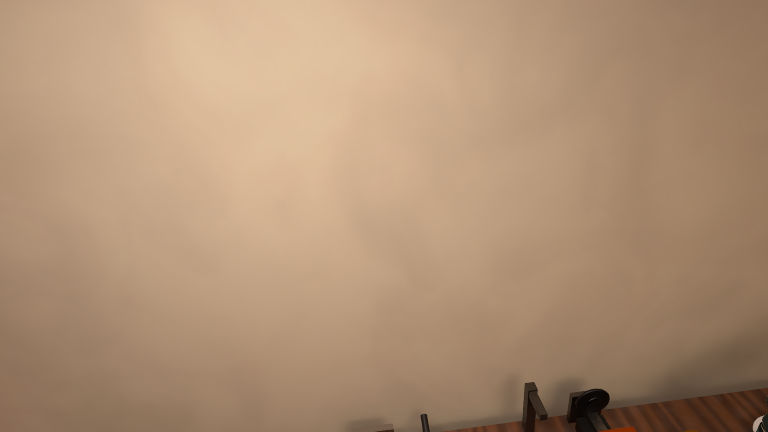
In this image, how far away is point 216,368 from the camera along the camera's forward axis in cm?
118.9

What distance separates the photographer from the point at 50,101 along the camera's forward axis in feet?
2.76

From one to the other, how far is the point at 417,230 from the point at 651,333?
2.790 ft

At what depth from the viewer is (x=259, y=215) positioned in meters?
0.98

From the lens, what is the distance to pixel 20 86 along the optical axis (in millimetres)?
825

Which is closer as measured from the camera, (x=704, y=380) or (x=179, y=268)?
(x=179, y=268)

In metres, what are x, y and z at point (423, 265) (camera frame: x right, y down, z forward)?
(0.108, 0.135, 1.081)

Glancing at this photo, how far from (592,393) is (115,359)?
1.39 meters

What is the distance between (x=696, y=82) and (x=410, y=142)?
0.67 metres

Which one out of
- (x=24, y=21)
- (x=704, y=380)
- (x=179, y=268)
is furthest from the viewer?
(x=704, y=380)

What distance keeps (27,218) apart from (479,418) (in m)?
1.43

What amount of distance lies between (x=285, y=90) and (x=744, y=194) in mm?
1206

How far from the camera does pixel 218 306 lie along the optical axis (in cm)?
109.4

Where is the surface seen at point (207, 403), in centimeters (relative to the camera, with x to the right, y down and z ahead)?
(-55.6, 59.0, 124.8)

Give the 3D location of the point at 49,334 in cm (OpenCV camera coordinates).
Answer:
(-92.5, 32.8, 109.6)

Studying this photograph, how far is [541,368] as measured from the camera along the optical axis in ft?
4.20

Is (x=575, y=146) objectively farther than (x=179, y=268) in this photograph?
No

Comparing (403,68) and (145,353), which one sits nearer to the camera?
(403,68)

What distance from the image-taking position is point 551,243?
1078 mm

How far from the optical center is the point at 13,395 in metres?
1.18

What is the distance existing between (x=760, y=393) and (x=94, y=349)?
6.715ft

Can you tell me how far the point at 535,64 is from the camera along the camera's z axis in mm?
874

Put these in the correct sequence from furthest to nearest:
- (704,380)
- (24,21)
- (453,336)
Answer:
(704,380)
(453,336)
(24,21)
